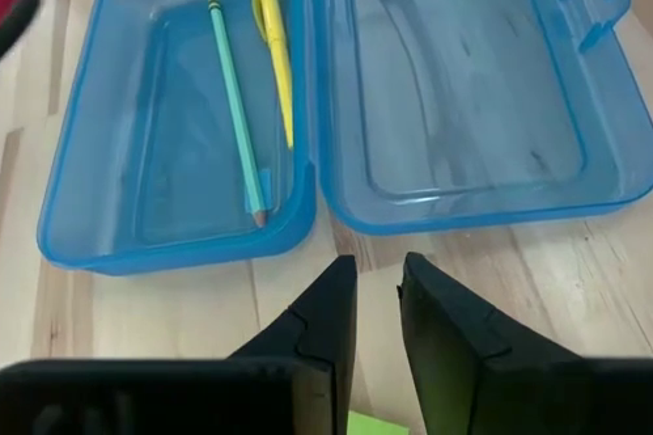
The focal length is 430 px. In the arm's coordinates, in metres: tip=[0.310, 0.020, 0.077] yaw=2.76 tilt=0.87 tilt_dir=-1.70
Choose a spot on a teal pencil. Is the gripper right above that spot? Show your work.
Teal pencil: at (230, 79)
Where the gripper would land: (414, 331)
Gap right in the image ≈ -0.094 m
Gap up in the image ≈ 0.149 m
Image right, in the arm's axes = (cos(yaw), sin(yaw)) = (cos(2.76), sin(2.76)) = (-0.928, 0.372)
Image up, in the arm's axes = (-sin(yaw), cos(yaw)) = (-0.372, -0.928)
Move = gap right × image right + gap up × image up = -0.094 × (-0.928, 0.372) + 0.149 × (-0.372, -0.928) = (0.032, -0.173) m
New position = tip + move = (0.310, 0.020) + (0.032, -0.173) = (0.342, -0.153) m
Length of the move = √(0.032² + (-0.173)²) = 0.176 m
Lined up (within 0.02 m)? 0.176 ≥ 0.02, so no
